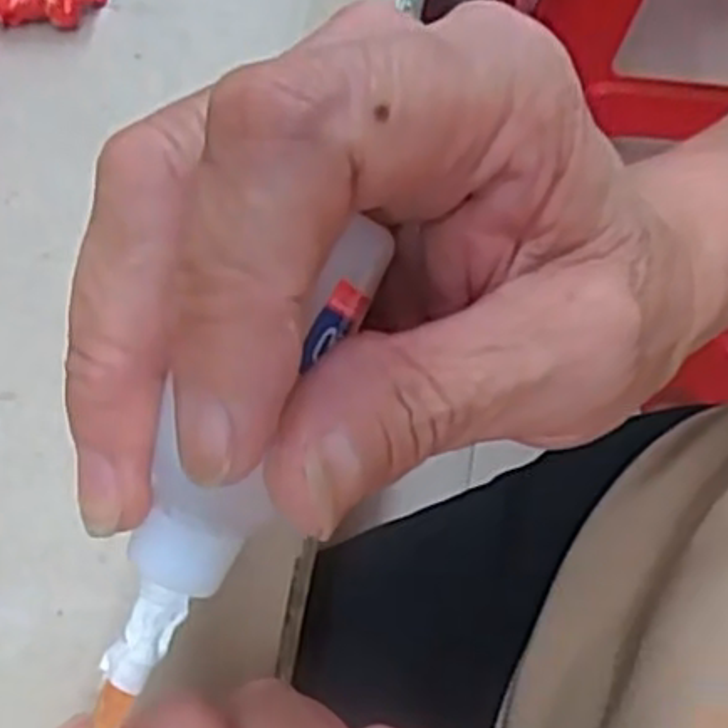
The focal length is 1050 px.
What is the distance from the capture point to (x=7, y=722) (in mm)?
218

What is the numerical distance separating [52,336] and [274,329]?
0.15 metres

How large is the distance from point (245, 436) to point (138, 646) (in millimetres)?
49

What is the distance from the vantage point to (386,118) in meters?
0.13

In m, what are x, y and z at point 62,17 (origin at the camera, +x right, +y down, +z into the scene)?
(-0.088, -0.101, 0.308)

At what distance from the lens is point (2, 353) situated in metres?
0.26

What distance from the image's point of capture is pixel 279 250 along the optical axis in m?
0.13

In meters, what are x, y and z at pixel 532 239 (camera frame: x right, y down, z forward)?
(0.024, -0.018, 0.163)

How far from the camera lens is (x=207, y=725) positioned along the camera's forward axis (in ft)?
0.59

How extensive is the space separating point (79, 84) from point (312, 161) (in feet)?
0.67

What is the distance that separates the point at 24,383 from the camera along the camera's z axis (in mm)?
258

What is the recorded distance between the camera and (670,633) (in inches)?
11.32

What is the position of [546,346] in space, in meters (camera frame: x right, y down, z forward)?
(0.025, -0.002, 0.157)

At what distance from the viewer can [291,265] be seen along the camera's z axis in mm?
126

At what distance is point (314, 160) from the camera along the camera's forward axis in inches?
4.94

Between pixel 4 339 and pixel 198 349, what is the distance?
0.15 meters
